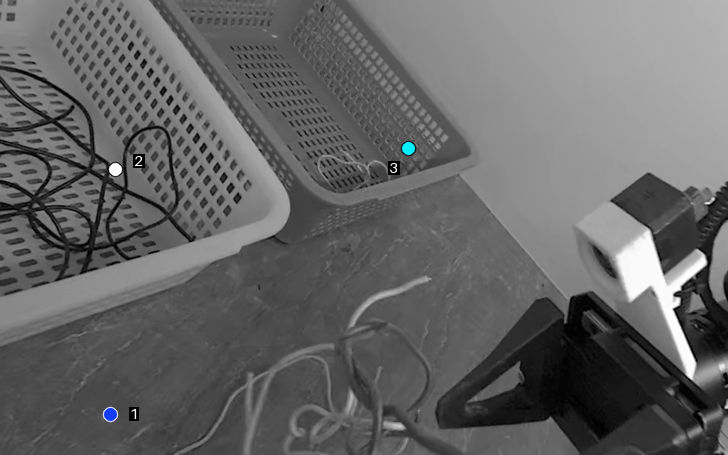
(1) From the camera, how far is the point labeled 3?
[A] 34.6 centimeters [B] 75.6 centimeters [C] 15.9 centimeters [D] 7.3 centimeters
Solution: [B]
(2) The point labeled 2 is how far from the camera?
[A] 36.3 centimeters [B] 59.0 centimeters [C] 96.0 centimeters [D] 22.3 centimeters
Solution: [B]
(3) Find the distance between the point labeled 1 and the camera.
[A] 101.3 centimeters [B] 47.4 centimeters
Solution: [B]
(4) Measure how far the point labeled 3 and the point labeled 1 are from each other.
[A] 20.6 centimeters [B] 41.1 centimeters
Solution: [B]
